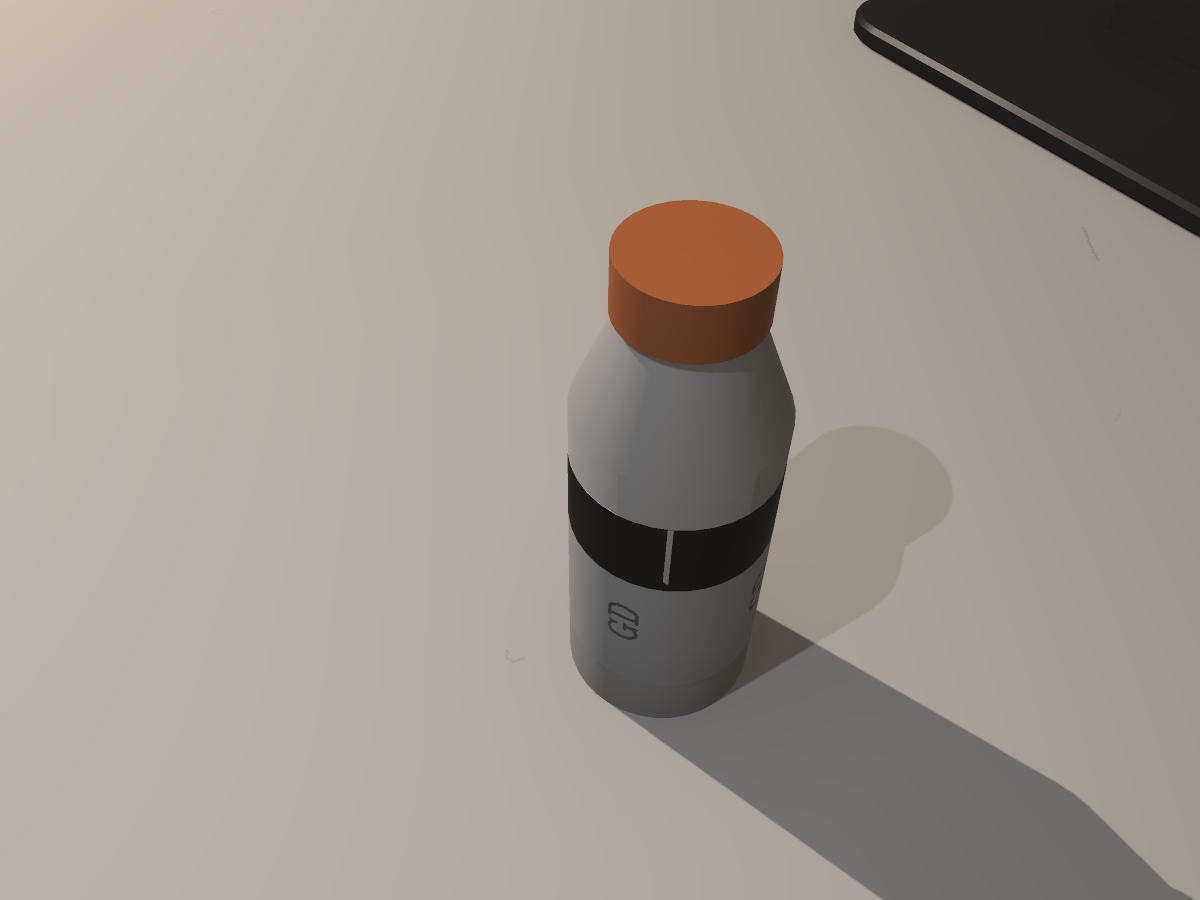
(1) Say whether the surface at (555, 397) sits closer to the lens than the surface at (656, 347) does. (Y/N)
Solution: N
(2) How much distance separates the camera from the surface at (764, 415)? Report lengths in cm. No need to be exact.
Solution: 20cm
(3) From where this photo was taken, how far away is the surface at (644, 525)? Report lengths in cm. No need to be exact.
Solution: 21cm
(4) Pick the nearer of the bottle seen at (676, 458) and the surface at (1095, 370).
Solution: the bottle seen at (676, 458)
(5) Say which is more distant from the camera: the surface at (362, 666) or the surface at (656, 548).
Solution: the surface at (362, 666)
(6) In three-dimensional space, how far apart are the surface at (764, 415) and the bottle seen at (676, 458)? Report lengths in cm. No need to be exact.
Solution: 2cm
